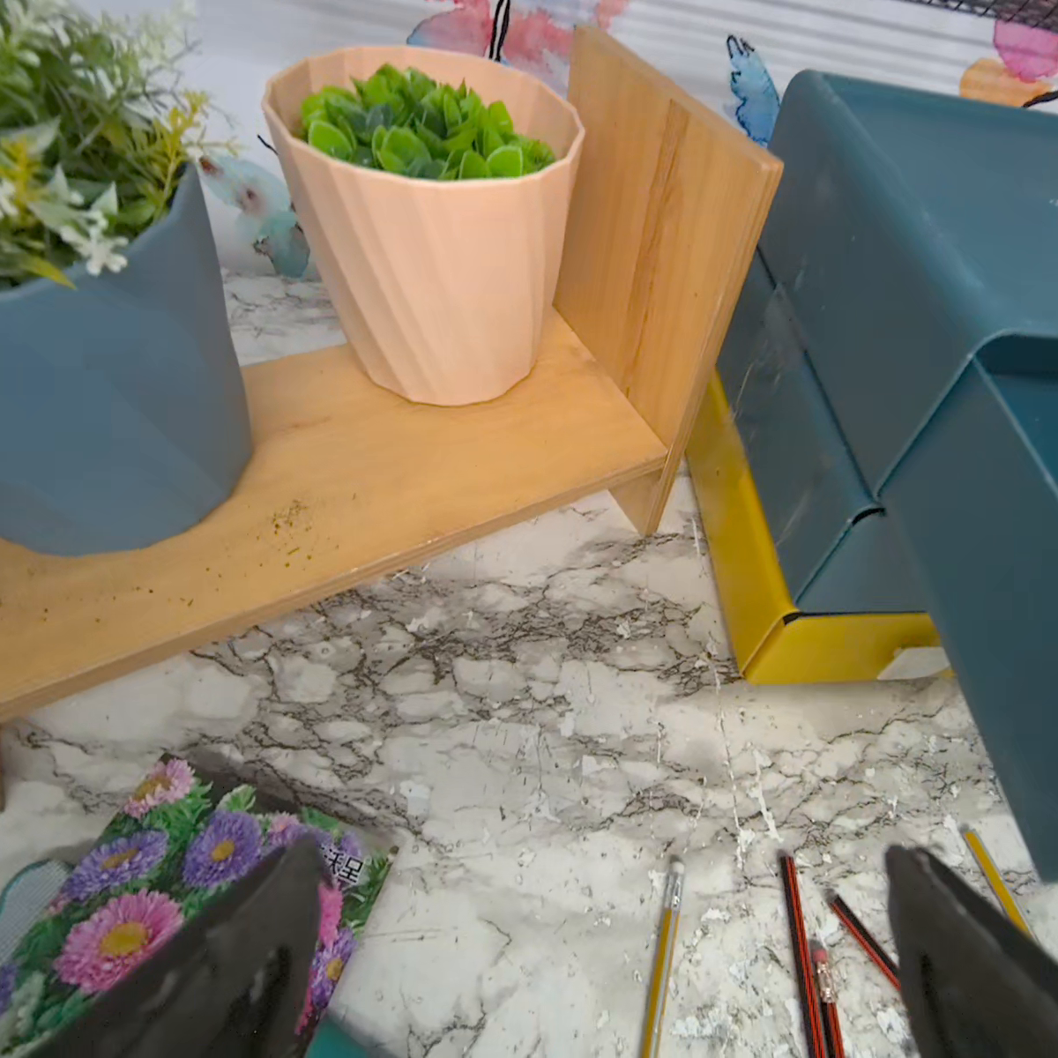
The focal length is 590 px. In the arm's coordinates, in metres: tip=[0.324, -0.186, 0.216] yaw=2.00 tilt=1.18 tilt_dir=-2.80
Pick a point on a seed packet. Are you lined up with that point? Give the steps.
Seed packet: pixel (156, 880)
Spot straight below the gripper: (505, 1000)
Gap right in the picture ≈ -0.143 m
Gap up in the picture ≈ 0.034 m
Picture right, in the arm's axes = (cos(yaw), sin(yaw)) = (cos(2.00), sin(2.00)) = (-0.416, 0.909)
Picture up, in the arm's axes = (-sin(yaw), cos(yaw)) = (-0.909, -0.416)
Move = gap right × picture right + gap up × picture up = -0.143 × (-0.416, 0.909) + 0.034 × (-0.909, -0.416) = (0.029, -0.144) m
Goal = tip + move = (0.324, -0.186) + (0.029, -0.144) = (0.353, -0.330) m
Distance to move = √(0.029² + (-0.144)²) = 0.147 m
Lined up (within 0.02 m)? 0.147 ≥ 0.02, so no
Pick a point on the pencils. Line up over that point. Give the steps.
Pencils: pixel (664, 944)
Spot straight below the gripper: (505, 1000)
Gap right in the picture ≈ 0.068 m
Gap up in the picture ≈ 0.019 m
Picture right, in the arm's axes = (cos(yaw), sin(yaw)) = (cos(2.00), sin(2.00)) = (-0.416, 0.909)
Picture up, in the arm's axes = (-sin(yaw), cos(yaw)) = (-0.909, -0.416)
Move = gap right × picture right + gap up × picture up = 0.068 × (-0.416, 0.909) + 0.019 × (-0.909, -0.416) = (-0.046, 0.054) m
Goal = tip + move = (0.324, -0.186) + (-0.046, 0.054) = (0.278, -0.132) m
Distance to move = √((-0.046)² + 0.054²) = 0.071 m
Lined up to begin with (within 0.02 m)? 0.071 ≥ 0.02, so no
